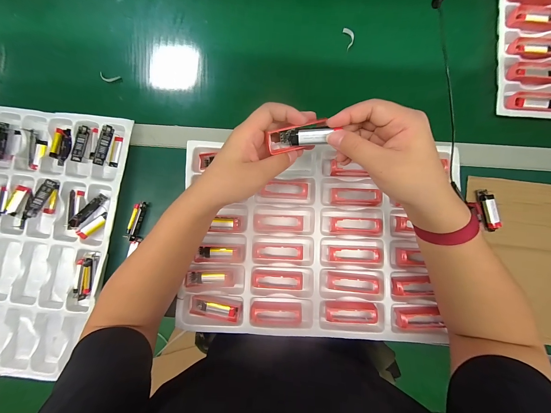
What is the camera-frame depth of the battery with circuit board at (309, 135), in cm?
25.8
